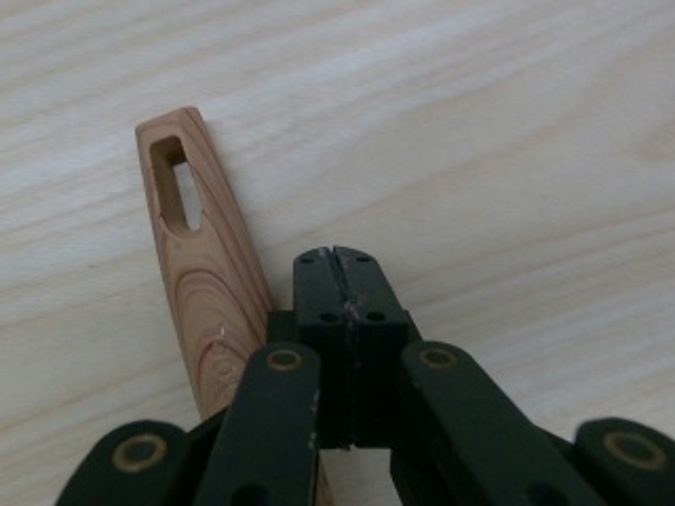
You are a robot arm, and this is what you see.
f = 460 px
<question>Check: the surface at (249, 114) nearer than 9.6 cm to camera?</question>
<answer>no</answer>
<question>From where this photo was taken, how far away is the surface at (277, 102)?</question>
<answer>~16.5 cm</answer>
<question>At what distance from the camera does the surface at (148, 24) appear?</question>
<answer>~16.2 cm</answer>
